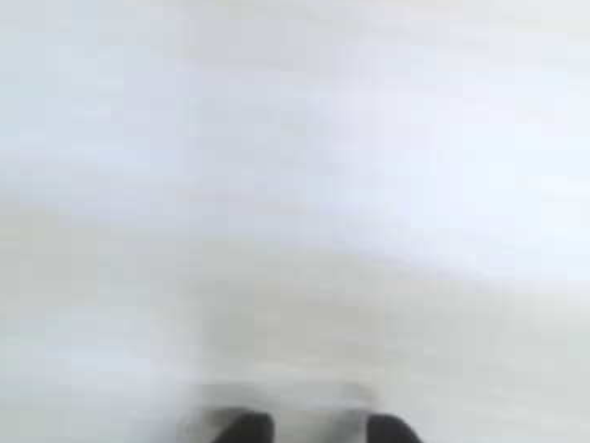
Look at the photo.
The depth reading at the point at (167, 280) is 122 mm.
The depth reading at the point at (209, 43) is 127 mm.
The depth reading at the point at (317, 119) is 128 mm.
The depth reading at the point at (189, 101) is 125 mm.
